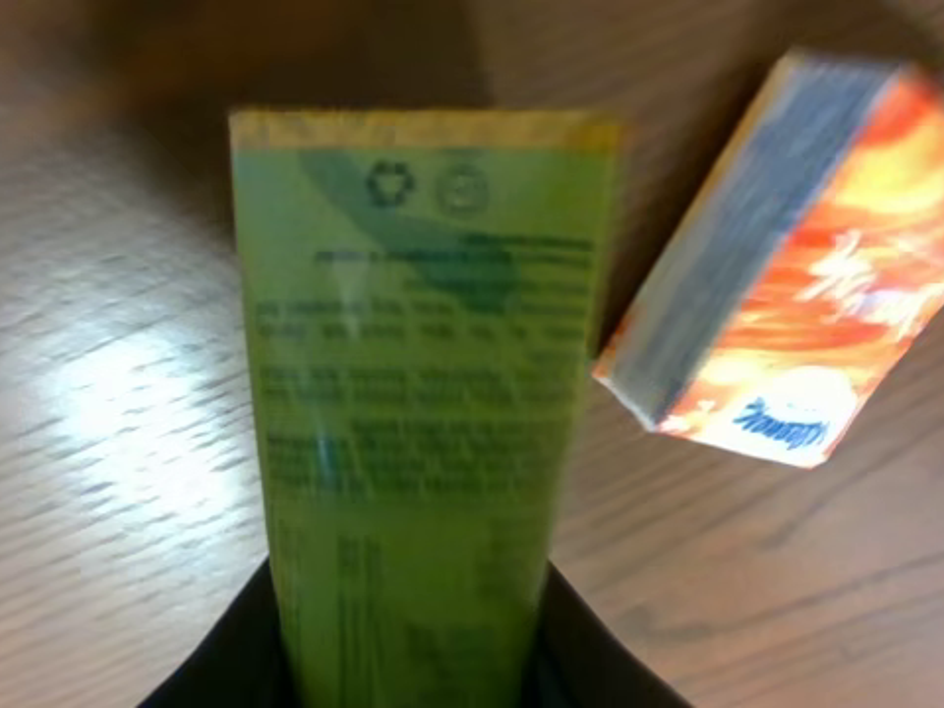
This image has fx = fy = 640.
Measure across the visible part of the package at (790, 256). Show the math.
Real size ≈ 5.6 cm
Edges: (703, 191), (909, 345)
Apparent size = √((909 − 703)² + (345 − 191)²) = 257 px
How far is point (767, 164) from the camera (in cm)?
12.4
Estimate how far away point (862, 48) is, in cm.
13.1
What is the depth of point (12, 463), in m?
0.127
